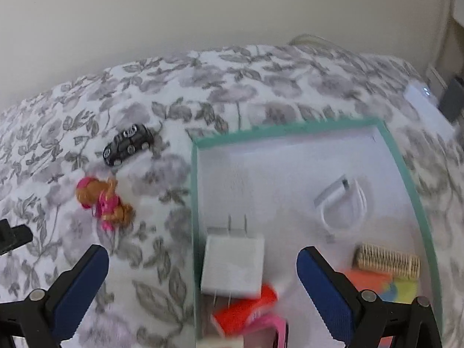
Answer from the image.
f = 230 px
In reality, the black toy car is three centimetres wide.
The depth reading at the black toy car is twenty-eight centimetres.
